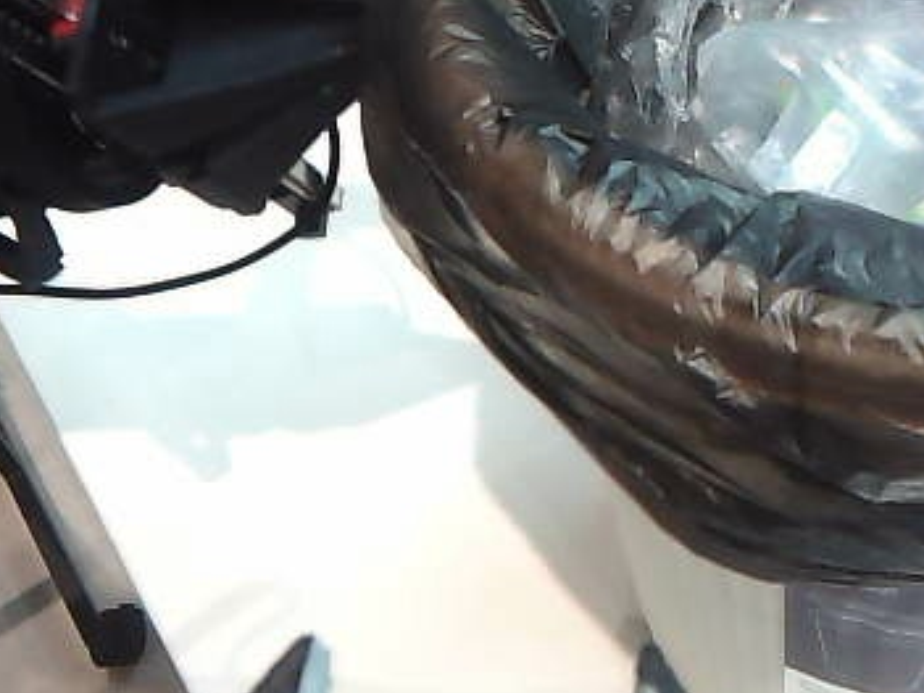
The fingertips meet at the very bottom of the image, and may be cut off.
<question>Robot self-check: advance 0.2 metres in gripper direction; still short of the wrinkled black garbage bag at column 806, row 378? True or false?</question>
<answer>false</answer>
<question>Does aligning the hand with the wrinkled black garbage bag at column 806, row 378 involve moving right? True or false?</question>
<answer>true</answer>
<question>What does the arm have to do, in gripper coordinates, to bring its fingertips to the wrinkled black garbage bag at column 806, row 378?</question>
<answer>right by 0.042 metres, then down by 0.041 metres, then forward by 0.086 metres</answer>
